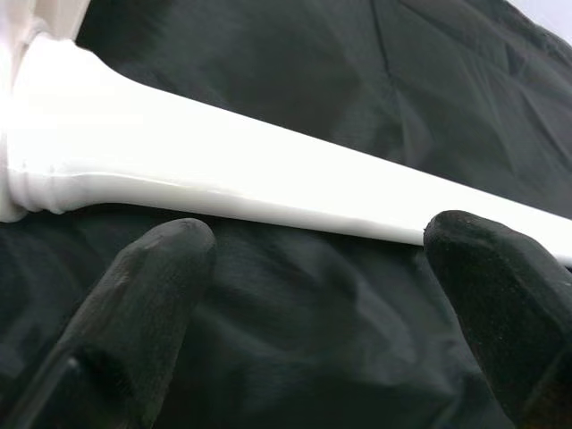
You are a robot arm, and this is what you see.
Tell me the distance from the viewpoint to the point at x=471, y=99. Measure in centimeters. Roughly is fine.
It's roughly 28 cm from the lens.
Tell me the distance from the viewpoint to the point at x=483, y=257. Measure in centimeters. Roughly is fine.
It's roughly 7 cm from the lens.
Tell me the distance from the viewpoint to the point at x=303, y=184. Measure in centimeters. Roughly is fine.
It's roughly 13 cm from the lens.
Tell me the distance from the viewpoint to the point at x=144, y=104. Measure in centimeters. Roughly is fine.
It's roughly 11 cm from the lens.
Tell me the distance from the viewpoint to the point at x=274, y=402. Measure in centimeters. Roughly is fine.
It's roughly 11 cm from the lens.
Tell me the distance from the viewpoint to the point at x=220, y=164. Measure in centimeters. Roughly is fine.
It's roughly 12 cm from the lens.
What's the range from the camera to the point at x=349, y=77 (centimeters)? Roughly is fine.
Close to 21 cm.
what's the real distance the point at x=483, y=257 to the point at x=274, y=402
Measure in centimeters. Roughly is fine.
The distance is about 8 cm.
